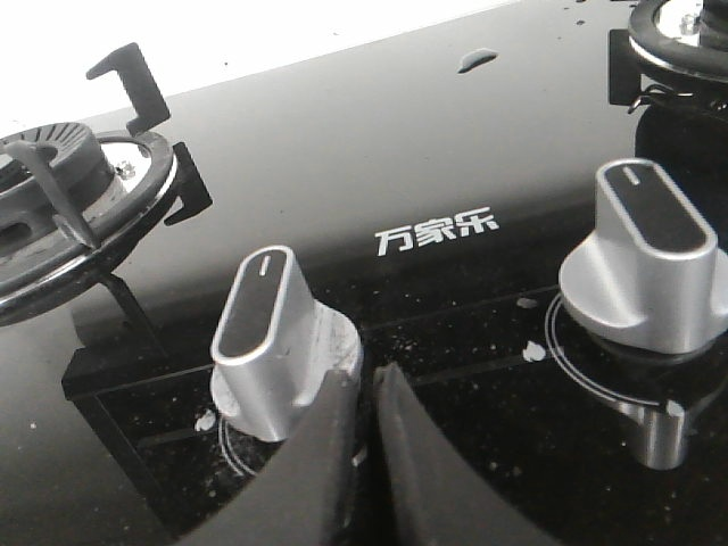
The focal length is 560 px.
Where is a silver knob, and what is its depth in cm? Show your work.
Position in the image: (643, 283)
Endpoints: (626, 344), (683, 194)
Size in pixels = √((683 - 626)² + (344 - 194)²) = 160 px
Actual size ≈ 3.8 cm
Distance from the camera = focal length · actual size / size in pixels = 560 · 3.8 / 160 = 13.3 cm
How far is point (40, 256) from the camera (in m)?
0.26
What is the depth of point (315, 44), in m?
0.53
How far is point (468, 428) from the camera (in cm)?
14.6
